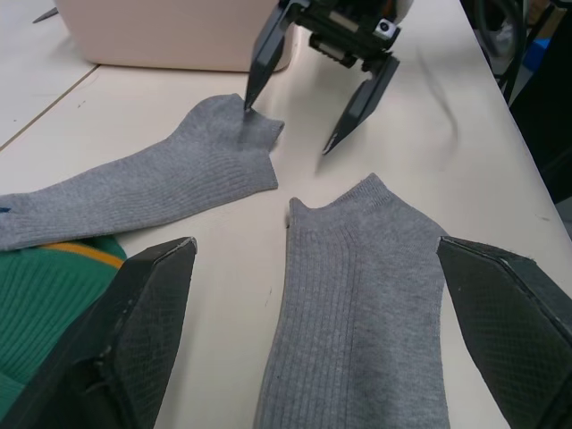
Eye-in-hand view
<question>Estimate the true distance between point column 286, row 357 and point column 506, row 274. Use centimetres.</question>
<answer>11.2 centimetres.</answer>
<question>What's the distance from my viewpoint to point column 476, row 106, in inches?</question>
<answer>12.2 inches.</answer>
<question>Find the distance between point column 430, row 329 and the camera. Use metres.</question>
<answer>0.165 metres.</answer>
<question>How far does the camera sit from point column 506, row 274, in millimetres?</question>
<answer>70 millimetres.</answer>
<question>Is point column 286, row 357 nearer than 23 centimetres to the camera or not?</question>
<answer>Yes.</answer>
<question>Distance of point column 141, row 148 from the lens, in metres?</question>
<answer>0.267 metres.</answer>
